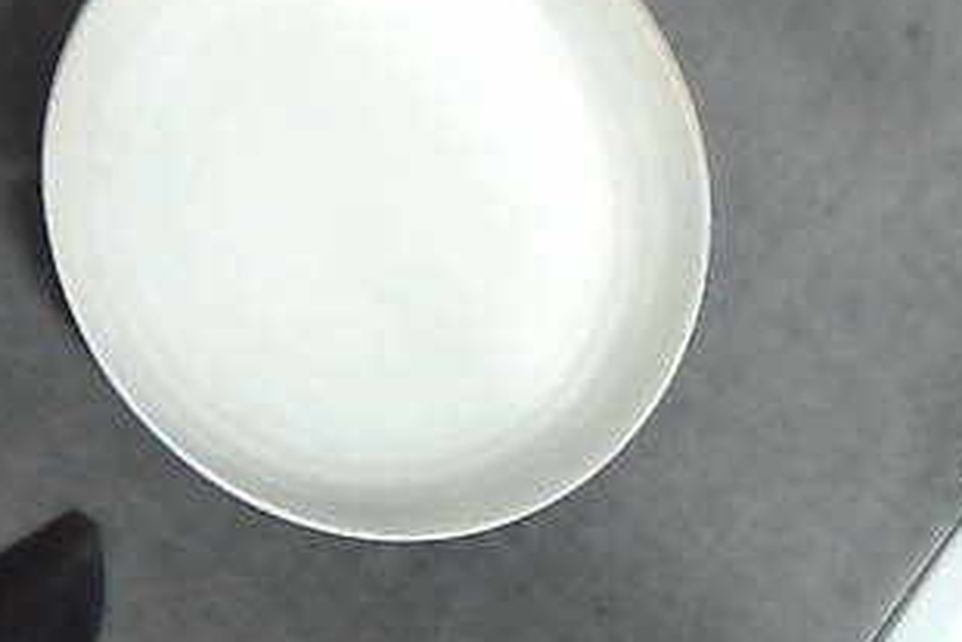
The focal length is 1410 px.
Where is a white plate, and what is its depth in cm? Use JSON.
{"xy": [380, 206], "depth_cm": 42.9}
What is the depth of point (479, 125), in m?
0.45
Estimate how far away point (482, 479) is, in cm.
42.0
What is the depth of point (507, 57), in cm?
45.4
